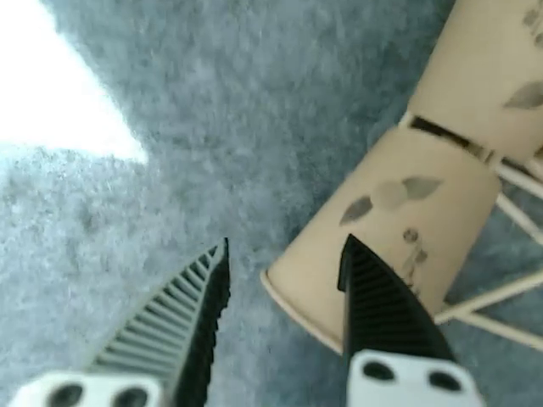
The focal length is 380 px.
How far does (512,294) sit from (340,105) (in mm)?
131

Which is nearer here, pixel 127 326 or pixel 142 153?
pixel 127 326

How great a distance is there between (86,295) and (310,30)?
0.174 meters

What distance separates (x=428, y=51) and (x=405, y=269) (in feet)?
0.333

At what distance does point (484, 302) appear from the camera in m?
0.198

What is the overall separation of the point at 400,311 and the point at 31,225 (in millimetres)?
184

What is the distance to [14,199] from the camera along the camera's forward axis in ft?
0.632

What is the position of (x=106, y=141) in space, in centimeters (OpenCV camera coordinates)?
(-7.9, -3.2, 18.6)

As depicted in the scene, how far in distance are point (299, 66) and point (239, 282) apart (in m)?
0.111

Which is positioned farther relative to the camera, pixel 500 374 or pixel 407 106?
pixel 500 374

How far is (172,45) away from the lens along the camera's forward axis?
0.578 feet

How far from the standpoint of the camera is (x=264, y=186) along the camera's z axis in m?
0.189

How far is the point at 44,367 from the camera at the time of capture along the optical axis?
0.699ft

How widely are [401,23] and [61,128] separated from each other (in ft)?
0.543

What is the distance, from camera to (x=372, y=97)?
178 millimetres

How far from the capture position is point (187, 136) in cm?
18.5

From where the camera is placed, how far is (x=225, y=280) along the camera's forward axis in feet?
0.397

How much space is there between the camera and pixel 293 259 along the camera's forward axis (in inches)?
5.98

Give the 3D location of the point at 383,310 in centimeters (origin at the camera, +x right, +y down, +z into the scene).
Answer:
(2.8, 2.6, 9.6)

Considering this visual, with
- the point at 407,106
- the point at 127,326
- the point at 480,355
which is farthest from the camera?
the point at 480,355

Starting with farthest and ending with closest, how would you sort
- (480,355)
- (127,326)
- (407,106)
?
1. (480,355)
2. (407,106)
3. (127,326)

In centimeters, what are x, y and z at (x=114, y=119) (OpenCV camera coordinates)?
(-7.5, -4.2, 18.3)

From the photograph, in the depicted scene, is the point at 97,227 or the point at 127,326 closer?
the point at 127,326
